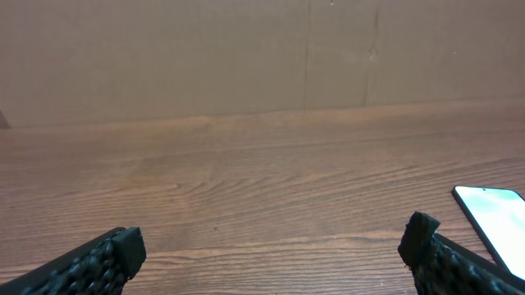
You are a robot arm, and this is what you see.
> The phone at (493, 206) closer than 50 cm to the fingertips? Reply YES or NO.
YES
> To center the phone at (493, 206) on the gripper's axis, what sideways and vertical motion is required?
right 28.3 cm, down 13.4 cm
